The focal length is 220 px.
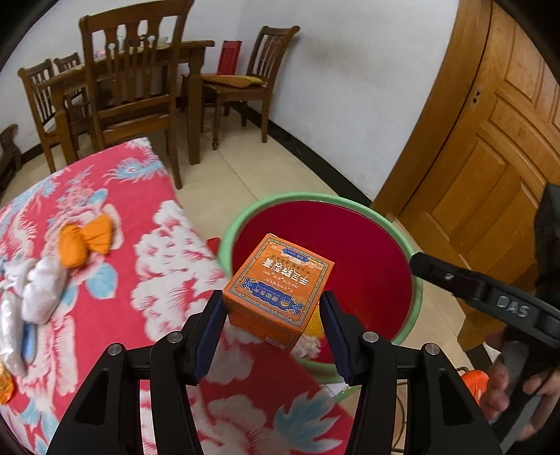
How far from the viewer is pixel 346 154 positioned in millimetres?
1106

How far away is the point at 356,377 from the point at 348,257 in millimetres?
321

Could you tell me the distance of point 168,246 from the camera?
178mm

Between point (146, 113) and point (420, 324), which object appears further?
point (420, 324)

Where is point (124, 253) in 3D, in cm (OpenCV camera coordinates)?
(-13.8, 1.3, 16.3)

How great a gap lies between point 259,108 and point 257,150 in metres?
0.49

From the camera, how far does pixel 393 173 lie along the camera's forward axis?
0.90 meters

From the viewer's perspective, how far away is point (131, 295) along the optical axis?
0.464ft

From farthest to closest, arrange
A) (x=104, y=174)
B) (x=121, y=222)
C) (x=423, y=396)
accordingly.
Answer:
(x=104, y=174), (x=121, y=222), (x=423, y=396)

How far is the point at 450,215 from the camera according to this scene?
0.89 m

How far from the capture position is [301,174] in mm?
1324

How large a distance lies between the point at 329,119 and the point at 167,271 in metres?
1.25

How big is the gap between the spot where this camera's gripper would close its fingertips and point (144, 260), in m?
0.12

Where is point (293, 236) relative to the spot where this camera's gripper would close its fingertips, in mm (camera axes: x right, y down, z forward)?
(30, -40, 220)

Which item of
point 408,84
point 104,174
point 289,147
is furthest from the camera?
point 289,147

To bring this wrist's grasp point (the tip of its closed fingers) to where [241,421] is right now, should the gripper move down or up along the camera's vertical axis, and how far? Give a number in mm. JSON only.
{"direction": "down", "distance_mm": 84}

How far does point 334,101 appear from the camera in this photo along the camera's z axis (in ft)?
3.31

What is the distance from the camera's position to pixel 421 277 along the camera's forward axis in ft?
0.44

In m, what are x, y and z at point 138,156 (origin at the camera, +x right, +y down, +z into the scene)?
(-0.209, -0.127, 0.265)

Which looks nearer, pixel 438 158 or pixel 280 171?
pixel 438 158

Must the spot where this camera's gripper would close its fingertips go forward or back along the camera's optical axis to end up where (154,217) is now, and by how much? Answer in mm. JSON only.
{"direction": "forward", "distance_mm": 66}

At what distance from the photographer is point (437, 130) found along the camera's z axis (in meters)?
0.67

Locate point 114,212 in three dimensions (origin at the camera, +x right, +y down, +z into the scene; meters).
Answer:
(-0.177, -0.030, 0.189)

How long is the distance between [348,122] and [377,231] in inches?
38.18

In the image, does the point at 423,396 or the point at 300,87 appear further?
the point at 300,87

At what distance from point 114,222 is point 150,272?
0.270 ft

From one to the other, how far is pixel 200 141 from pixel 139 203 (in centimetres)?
140.6
